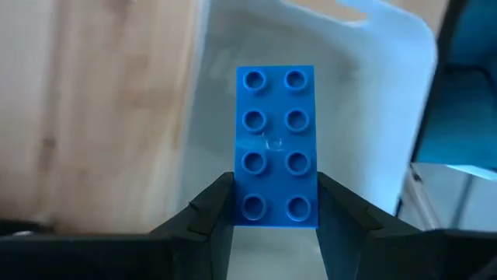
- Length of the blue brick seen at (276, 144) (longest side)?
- 2.4 inches
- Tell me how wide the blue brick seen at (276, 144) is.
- 1.2 inches
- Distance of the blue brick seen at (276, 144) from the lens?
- 3.7 inches
